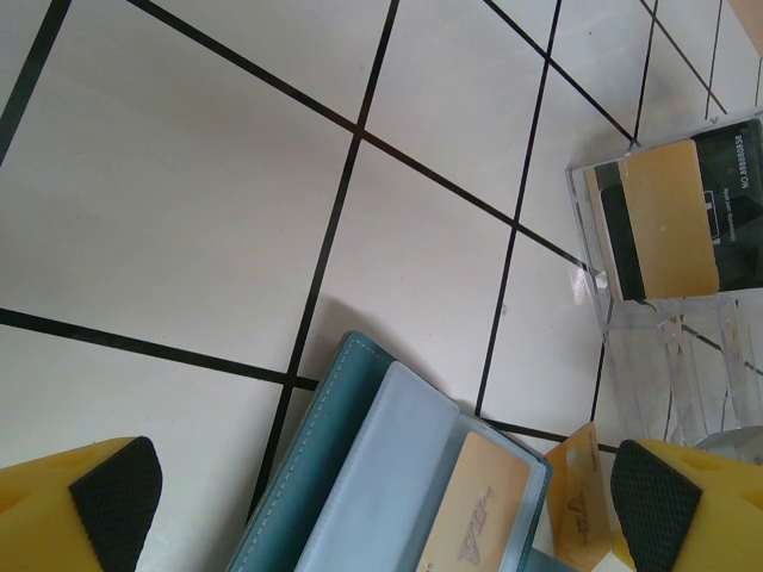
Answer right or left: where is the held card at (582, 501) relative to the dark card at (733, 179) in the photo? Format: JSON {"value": "left"}
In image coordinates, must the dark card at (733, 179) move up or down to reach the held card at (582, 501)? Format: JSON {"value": "down"}
